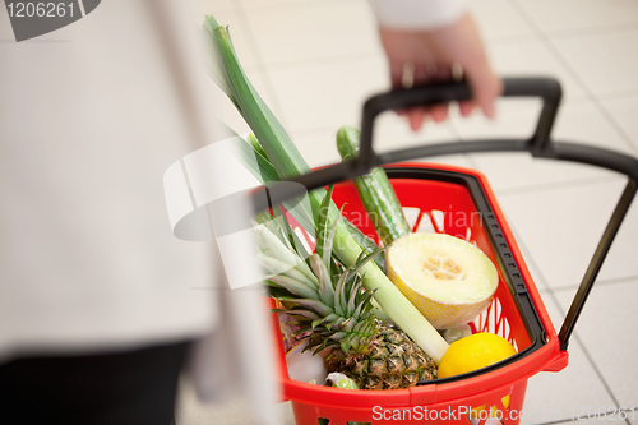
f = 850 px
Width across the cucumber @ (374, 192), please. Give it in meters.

0.040 m

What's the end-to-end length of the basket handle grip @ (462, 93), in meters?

0.144 m

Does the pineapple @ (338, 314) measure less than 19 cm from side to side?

yes

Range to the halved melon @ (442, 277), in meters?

1.028 m

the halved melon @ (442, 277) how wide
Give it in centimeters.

13.4 cm

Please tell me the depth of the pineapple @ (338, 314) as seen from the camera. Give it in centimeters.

93.7 cm

